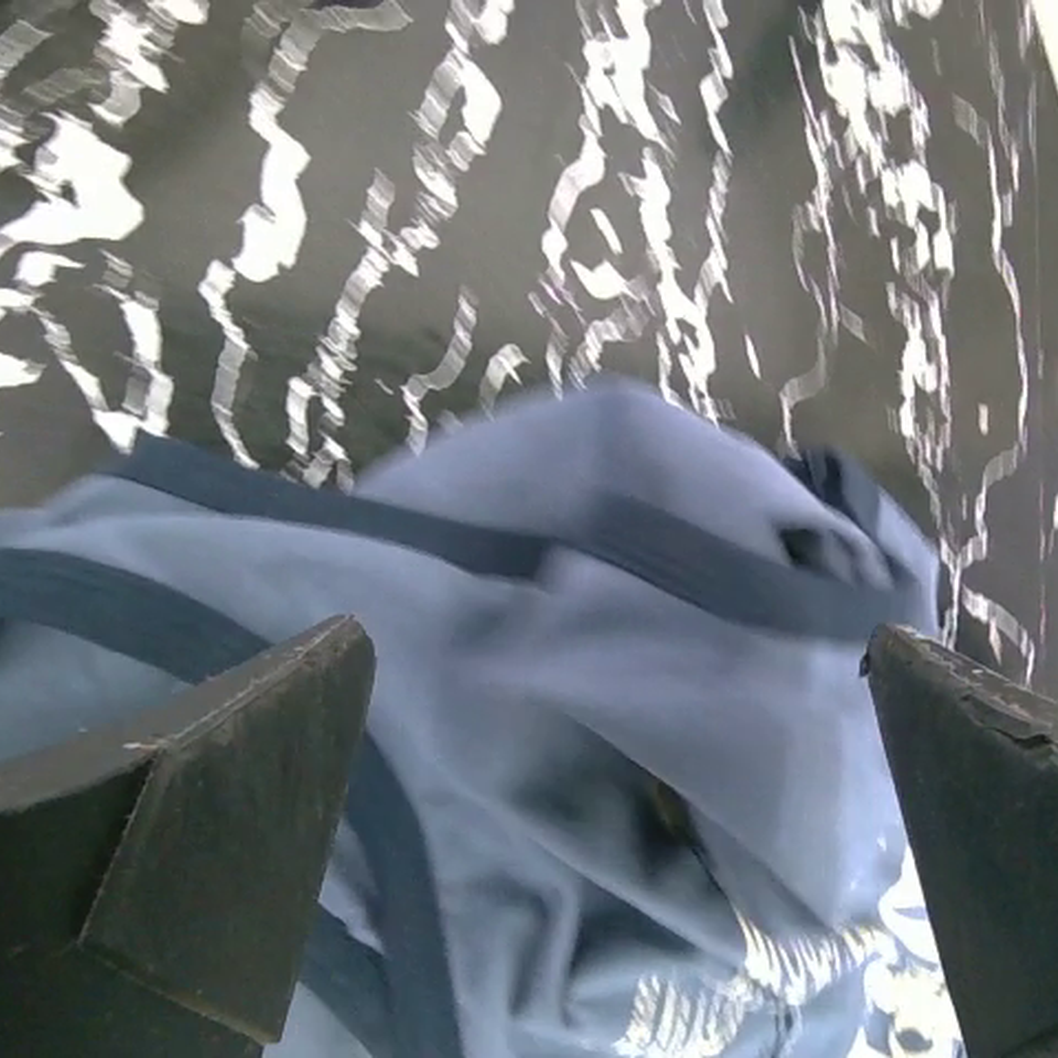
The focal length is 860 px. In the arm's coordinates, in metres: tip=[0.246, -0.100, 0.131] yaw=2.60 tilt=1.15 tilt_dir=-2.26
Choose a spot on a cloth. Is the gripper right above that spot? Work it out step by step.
Cloth: at (587, 660)
Going straight down, the gripper lands at: (562, 672)
Gap right in the picture ≈ 0.006 m
Gap up in the picture ≈ 0.002 m
Picture right, in the arm's axes = (cos(yaw), sin(yaw)) = (cos(2.60), sin(2.60)) = (-0.857, 0.516)
Picture up, in the arm's axes = (-sin(yaw), cos(yaw)) = (-0.516, -0.857)
Move = gap right × picture right + gap up × picture up = 0.006 × (-0.857, 0.516) + 0.002 × (-0.516, -0.857) = (-0.006, 0.001) m
Goal = tip + move = (0.246, -0.100) + (-0.006, 0.001) = (0.240, -0.099) m
Distance to move = √((-0.006)² + 0.001²) = 0.006 m
Lined up (within 0.02 m)? 0.006 < 0.02, so yes
